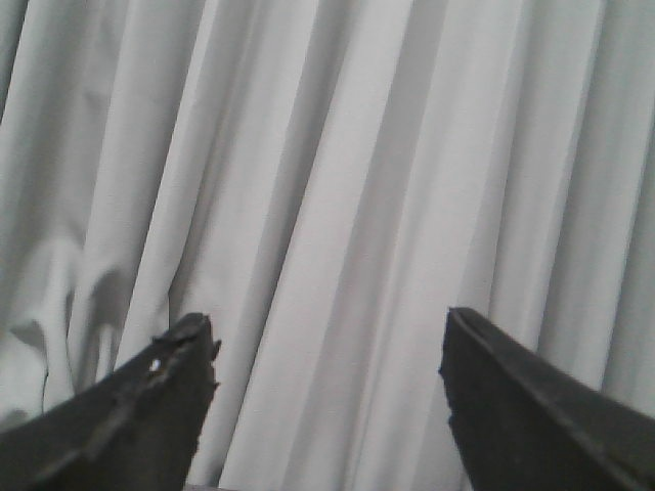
nearest to cam (the spot at pixel (313, 132)|the spot at pixel (52, 441)) - the spot at pixel (52, 441)
depth of the spot at pixel (98, 329) - 66.9 centimeters
direct distance the spot at pixel (313, 132)–the spot at pixel (98, 329) - 38.9 centimeters
the spot at pixel (222, 313) distance from lens - 67.1 centimeters
